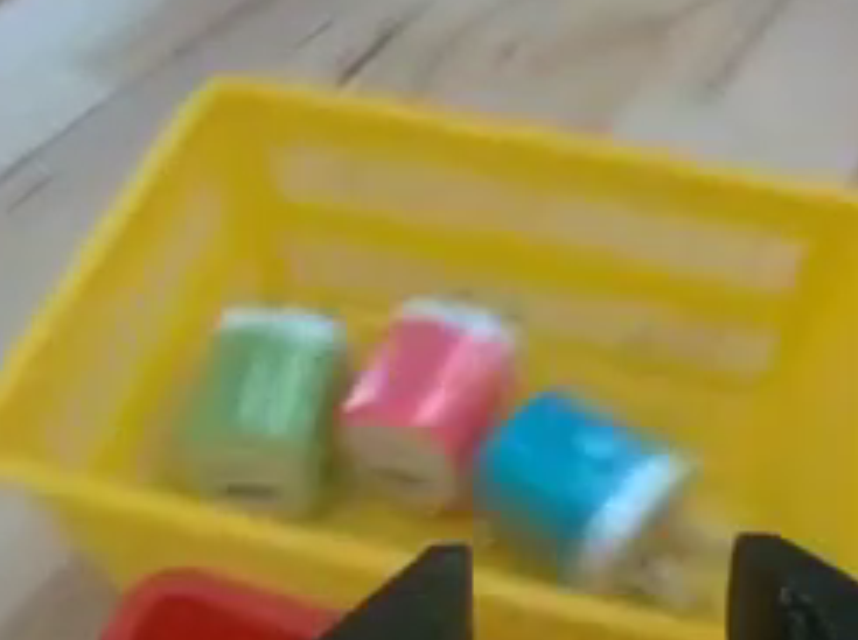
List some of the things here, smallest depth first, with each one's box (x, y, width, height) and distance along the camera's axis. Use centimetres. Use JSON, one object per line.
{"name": "blue thread spool", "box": [476, 392, 214, 196], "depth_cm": 22.0}
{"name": "green thread spool", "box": [175, 308, 172, 210], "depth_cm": 22.2}
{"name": "pink thread spool", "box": [340, 297, 178, 217], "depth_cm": 23.3}

